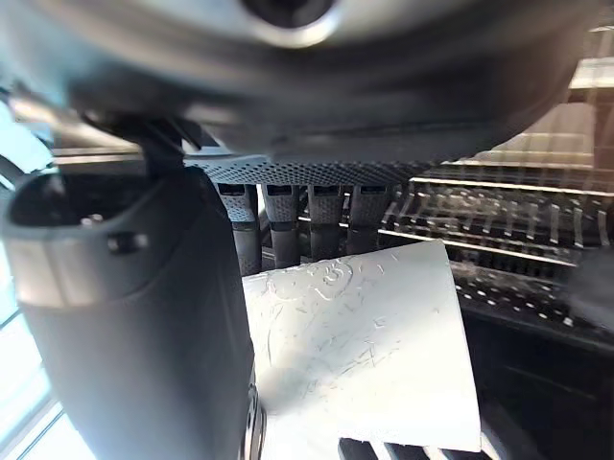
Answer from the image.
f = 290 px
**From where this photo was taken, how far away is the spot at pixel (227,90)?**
4.5cm

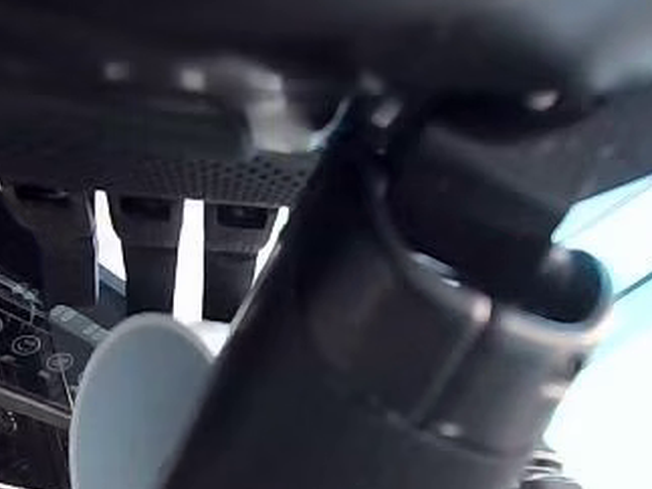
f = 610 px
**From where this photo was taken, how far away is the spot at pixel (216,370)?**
6.0cm

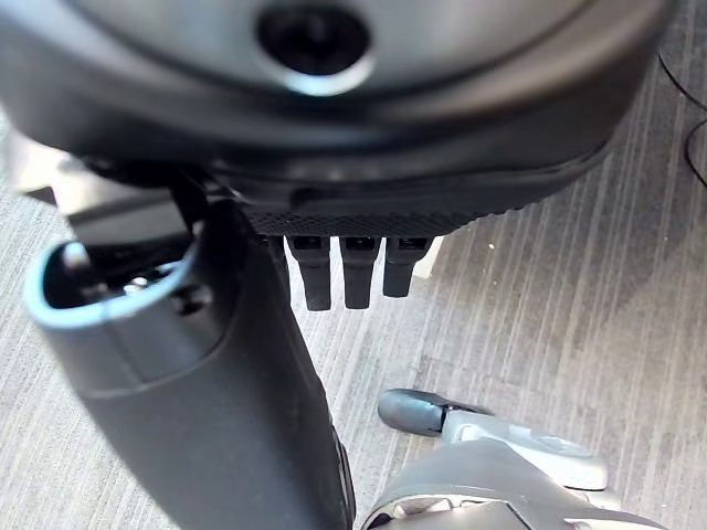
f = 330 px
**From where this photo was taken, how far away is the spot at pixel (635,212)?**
61.0cm

